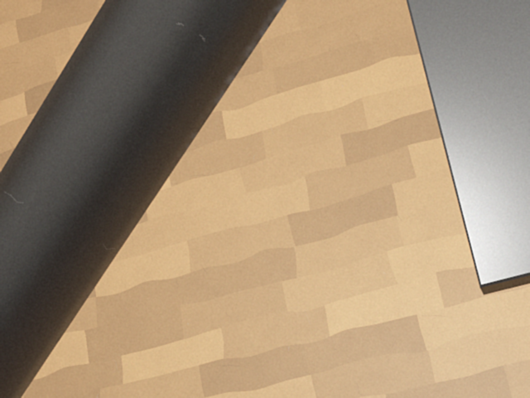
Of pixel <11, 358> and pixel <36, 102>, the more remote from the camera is pixel <36, 102>.
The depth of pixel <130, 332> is 5 ft.
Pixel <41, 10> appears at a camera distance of 6 ft.
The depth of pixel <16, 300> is 1 ft.
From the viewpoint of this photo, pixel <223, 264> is 5 ft away.
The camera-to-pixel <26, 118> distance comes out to 6 ft.
